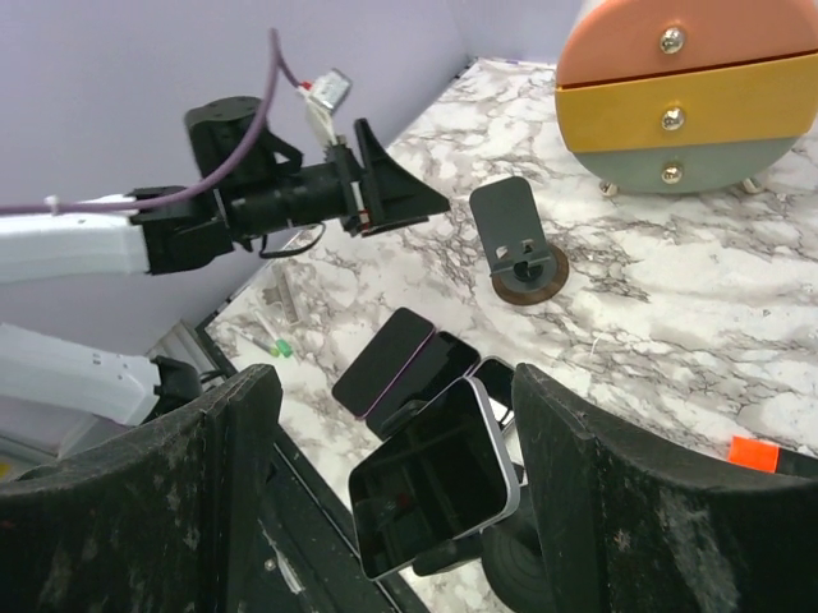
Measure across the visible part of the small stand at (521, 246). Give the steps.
Real span ~ 15.0 cm
Edges: (501, 180), (539, 302)
Span in pixels = sqrt((539 - 501)**2 + (302 - 180)**2) = 128 px
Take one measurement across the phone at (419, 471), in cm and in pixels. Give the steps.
Real span ~ 6.9 cm
Edges: (399, 430), (453, 540)
Span in pixels = sqrt((453 - 399)**2 + (540 - 430)**2) = 123 px
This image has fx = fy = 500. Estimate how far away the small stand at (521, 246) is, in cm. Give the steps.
Distance from the camera = focal length * real span / span in pixels = 500 * 15.0 / 128 = 58.6 cm
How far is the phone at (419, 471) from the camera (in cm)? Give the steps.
Distance from the camera = focal length * real span / span in pixels = 500 * 6.9 / 123 = 28.0 cm
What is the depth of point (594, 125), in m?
0.524
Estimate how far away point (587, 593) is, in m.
0.087
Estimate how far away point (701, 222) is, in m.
0.558
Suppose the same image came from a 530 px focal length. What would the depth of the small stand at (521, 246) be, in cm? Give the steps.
Distance from the camera = focal length * real span / span in pixels = 530 * 15.0 / 128 = 62.1 cm
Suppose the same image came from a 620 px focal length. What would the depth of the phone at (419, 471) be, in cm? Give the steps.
Distance from the camera = focal length * real span / span in pixels = 620 * 6.9 / 123 = 34.8 cm
